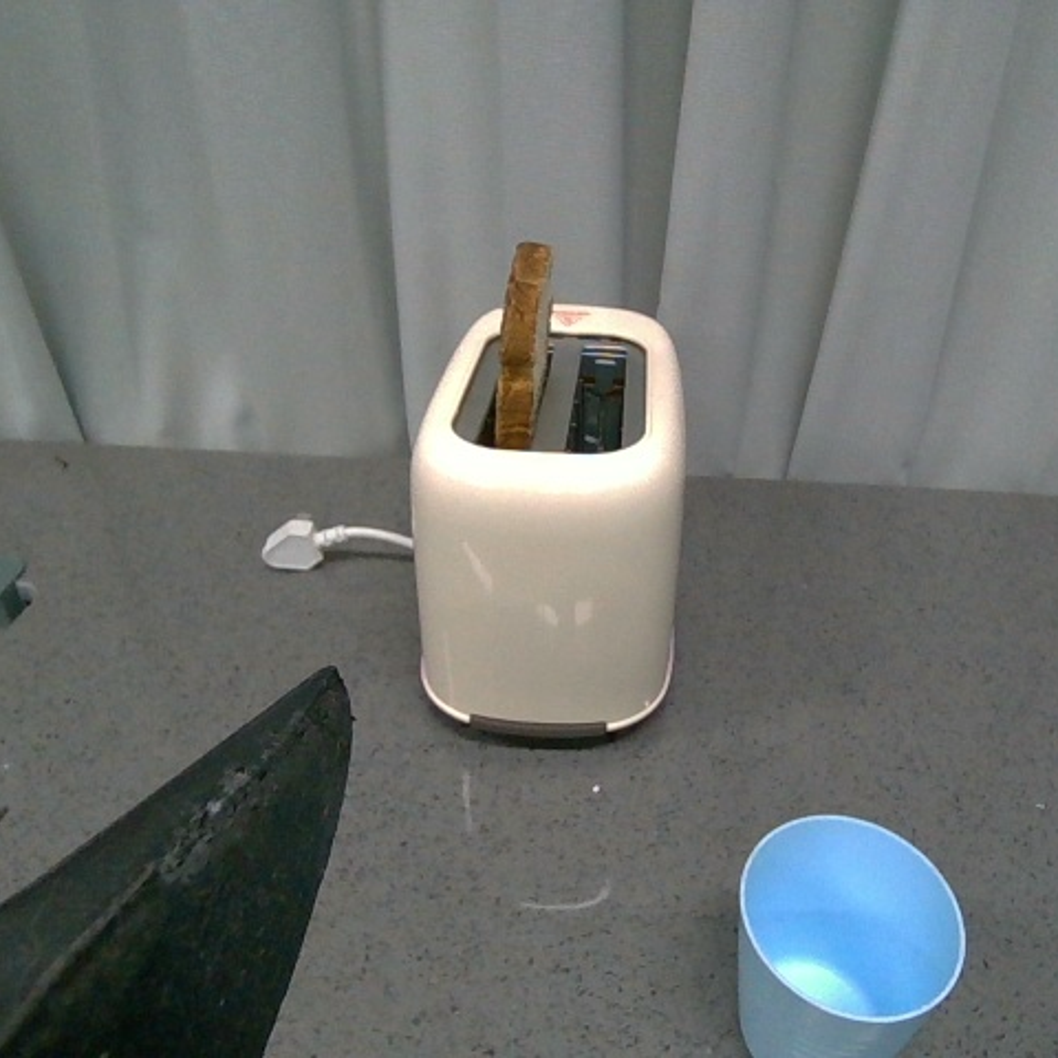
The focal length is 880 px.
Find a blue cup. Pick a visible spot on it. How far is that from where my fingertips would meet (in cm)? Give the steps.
Where the fingertips would meet: at (718, 702), depth ≈ 10.2 cm
Blue cup: at (847, 915), depth ≈ 35.3 cm
Ahead = object depth − fingertip depth = 35.3 − 10.2 = 25.1 cm
Right of the fingertips ≈ 7.8 cm
Down from the fingertips ≈ 13.2 cm
Total distance = √(ahead² + right² + down²) = √(25.1² + 7.8² + 13.2²) = 29.4 cm
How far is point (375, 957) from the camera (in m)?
0.362
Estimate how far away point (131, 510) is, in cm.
62.9
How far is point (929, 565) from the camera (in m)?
0.624
